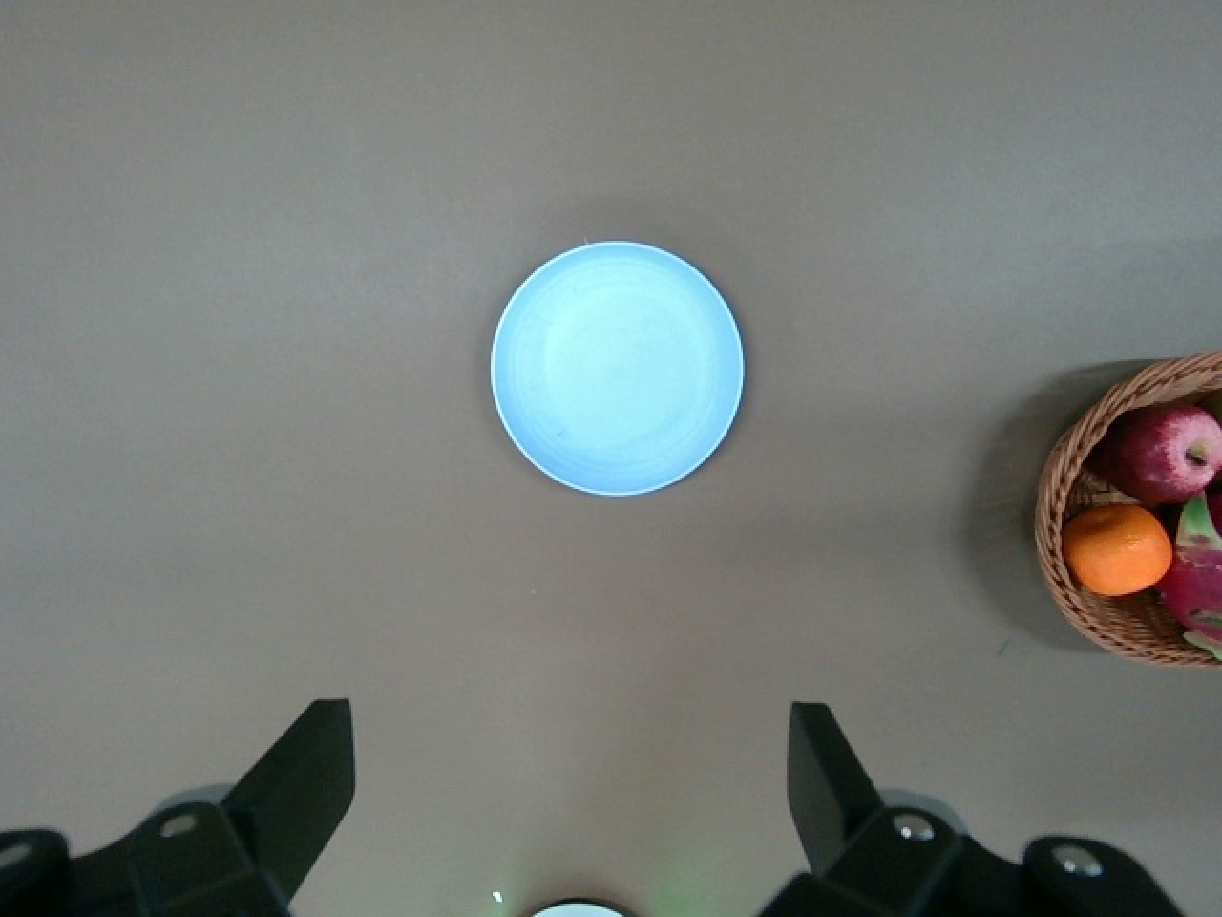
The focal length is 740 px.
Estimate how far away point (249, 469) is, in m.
0.63
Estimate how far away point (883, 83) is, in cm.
55.9
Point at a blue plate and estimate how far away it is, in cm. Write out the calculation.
Pixel: (617, 344)
Edge pixels: (560, 255), (673, 482)
Size in the image = sqrt((673 - 560)^2 + (482 - 255)^2) = 254 px
Real size ≈ 19.9 cm
Distance from the camera = focal length * real size / size in the image = 740 * 19.9 / 254 = 58.0 cm
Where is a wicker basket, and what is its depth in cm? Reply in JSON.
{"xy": [1131, 625], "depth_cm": 58.3}
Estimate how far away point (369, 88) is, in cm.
56.9
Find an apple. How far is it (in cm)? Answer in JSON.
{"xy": [1159, 449], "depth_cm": 52.2}
